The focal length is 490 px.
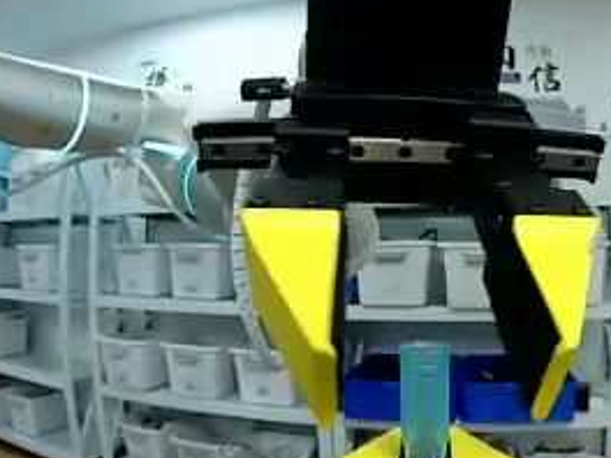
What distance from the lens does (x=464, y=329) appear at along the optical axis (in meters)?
2.143

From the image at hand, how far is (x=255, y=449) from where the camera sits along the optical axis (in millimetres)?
1981

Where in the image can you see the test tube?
(424, 392)

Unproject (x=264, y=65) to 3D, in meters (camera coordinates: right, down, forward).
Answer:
(-0.255, -0.895, 2.612)

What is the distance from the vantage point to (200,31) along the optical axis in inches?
109.93

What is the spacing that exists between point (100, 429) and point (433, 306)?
5.591 ft

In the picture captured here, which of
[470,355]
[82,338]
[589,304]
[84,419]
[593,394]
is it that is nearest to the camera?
[589,304]

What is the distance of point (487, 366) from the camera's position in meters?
1.938

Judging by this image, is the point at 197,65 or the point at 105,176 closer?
the point at 105,176

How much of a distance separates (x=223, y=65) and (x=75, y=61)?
1.327 meters

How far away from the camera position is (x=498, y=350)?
6.841ft

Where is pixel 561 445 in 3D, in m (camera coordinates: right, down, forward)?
(1.112, 0.989, 1.825)

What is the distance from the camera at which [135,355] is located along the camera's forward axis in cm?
203.4

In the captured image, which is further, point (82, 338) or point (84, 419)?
point (82, 338)

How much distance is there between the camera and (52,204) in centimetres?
243.3

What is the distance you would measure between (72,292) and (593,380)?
2.629 meters

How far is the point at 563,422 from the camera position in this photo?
1.438 metres

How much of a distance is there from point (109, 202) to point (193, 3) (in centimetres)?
132.8
